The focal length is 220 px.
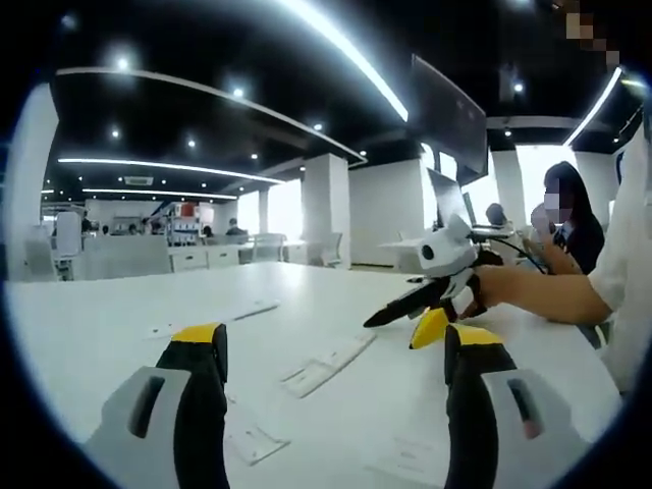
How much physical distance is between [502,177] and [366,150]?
2.84 metres

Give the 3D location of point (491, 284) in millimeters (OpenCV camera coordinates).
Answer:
(225, 62, 243)

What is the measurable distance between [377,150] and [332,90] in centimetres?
190.7

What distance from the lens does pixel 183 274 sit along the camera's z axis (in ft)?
2.38

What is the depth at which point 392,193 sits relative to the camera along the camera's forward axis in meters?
4.44

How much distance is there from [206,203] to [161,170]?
1505mm

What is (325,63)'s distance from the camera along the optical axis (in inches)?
71.21

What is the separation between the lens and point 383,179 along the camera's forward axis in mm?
4564

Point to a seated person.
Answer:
(571,229)

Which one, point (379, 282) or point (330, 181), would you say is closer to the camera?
point (379, 282)

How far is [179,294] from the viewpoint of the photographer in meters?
0.45

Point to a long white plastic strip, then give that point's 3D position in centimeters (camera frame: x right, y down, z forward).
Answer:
[328,364], at (-0.6, 14.1, 21.8)

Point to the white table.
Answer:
(93, 337)

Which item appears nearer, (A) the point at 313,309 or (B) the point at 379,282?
(A) the point at 313,309

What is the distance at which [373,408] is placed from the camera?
142 mm

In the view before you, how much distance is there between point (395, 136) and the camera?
11.197 feet

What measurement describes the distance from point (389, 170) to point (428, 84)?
4.10m

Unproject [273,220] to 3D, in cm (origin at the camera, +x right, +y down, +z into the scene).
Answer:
(-137.1, -46.4, 480.9)

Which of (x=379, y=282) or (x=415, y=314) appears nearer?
(x=415, y=314)

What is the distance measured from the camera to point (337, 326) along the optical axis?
12.96 inches
